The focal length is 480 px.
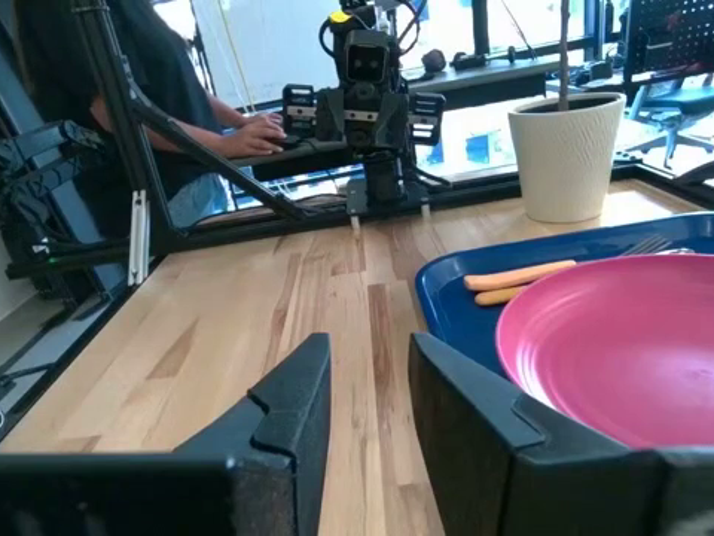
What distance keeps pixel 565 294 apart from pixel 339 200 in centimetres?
48.6

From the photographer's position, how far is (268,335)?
0.48 m

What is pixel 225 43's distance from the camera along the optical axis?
10.080ft

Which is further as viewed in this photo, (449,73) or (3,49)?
(3,49)

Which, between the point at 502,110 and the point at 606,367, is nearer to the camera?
the point at 606,367

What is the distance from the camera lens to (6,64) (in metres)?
2.43

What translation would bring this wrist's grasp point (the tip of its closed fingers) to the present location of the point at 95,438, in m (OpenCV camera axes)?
(-0.214, 0.118, 0.263)

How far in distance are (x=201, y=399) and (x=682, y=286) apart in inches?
16.07

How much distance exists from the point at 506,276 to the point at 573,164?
0.19 metres

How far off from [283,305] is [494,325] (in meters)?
0.23

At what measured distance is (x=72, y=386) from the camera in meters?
0.45

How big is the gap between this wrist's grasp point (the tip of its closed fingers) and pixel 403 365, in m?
0.30

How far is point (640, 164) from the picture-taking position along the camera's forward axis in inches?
28.99

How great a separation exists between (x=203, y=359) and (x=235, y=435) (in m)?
0.43

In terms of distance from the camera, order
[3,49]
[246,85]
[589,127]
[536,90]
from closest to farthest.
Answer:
[589,127], [536,90], [3,49], [246,85]

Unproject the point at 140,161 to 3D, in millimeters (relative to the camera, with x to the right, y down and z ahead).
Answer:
(-324, -159, 700)

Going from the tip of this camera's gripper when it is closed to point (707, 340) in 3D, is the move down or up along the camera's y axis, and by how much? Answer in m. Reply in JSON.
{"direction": "down", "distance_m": 0.033}

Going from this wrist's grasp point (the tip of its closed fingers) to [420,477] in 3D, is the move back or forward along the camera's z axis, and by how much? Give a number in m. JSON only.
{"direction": "forward", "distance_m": 0.187}

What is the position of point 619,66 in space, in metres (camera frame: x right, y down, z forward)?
(1.179, -0.909, 2.220)

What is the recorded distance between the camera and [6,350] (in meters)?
2.59

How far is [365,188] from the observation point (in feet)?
2.61

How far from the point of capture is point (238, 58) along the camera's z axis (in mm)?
3034

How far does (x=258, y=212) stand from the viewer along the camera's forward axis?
820 millimetres

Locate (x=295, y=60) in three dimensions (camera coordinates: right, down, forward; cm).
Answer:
(-40.4, -135.0, 310.3)

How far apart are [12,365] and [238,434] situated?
9.669 ft

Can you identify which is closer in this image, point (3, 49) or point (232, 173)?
point (232, 173)

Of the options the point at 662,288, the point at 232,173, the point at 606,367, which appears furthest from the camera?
the point at 232,173
